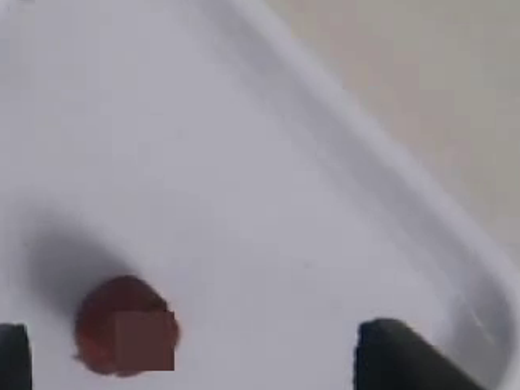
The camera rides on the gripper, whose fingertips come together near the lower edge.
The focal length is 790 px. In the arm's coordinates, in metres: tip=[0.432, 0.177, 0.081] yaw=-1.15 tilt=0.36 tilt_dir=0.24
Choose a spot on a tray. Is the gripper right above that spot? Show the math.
Tray: at (77, 107)
Going straight down, the gripper lands at: (162, 285)
Gap right in the image ≈ -0.024 m
Gap up in the image ≈ 0.047 m
Image right, in the arm's axes = (cos(yaw), sin(yaw)) = (cos(-1.15), sin(-1.15)) = (0.408, -0.913)
Image up, in the arm's axes = (-sin(yaw), cos(yaw)) = (0.913, 0.408)
Move = gap right × image right + gap up × image up = -0.024 × (0.408, -0.913) + 0.047 × (0.913, 0.408) = (0.033, 0.041) m
New position = tip + move = (0.432, 0.177) + (0.033, 0.041) = (0.465, 0.218) m
Length of the move = √(0.033² + 0.041²) = 0.053 m
Lined up (within 0.02 m)? 0.053 ≥ 0.02, so no
